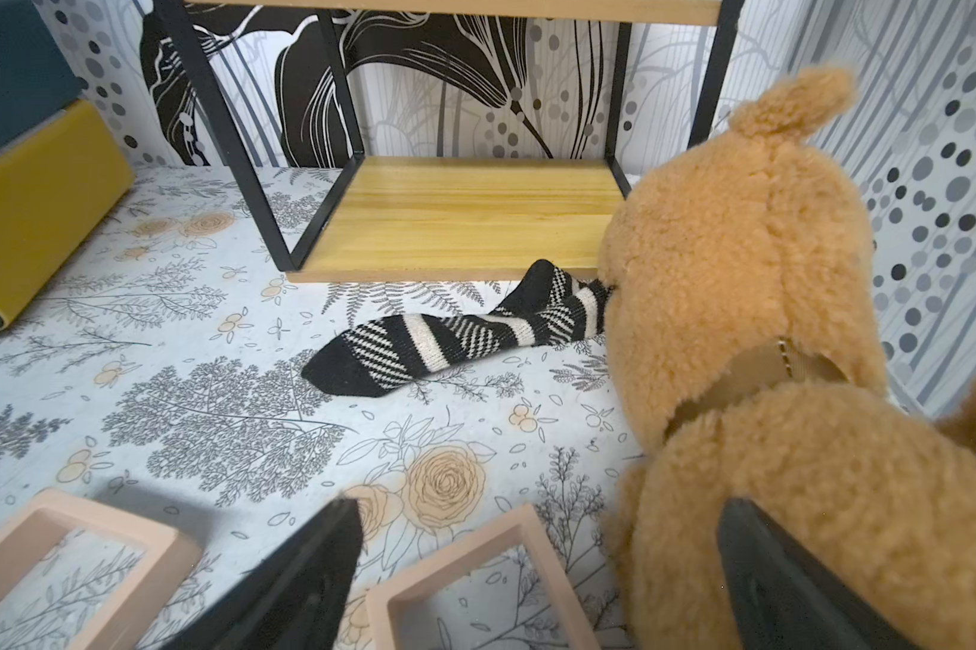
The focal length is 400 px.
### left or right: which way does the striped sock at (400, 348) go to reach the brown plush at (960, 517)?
right

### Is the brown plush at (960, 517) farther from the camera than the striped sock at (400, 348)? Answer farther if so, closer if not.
closer

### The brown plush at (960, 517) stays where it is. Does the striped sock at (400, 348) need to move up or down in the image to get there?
down

